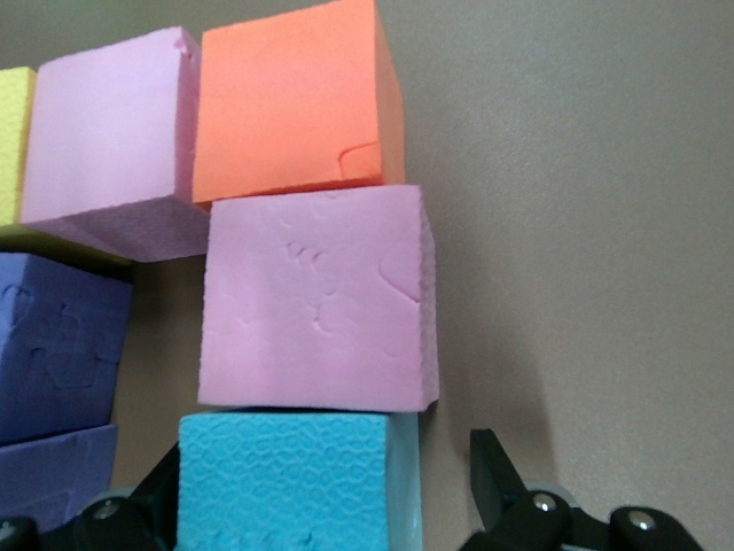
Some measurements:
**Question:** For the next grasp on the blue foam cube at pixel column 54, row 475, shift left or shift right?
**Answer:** Left.

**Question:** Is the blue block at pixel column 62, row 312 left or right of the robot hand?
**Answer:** Left.

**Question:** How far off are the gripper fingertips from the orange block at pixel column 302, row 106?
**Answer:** 11.6 cm.

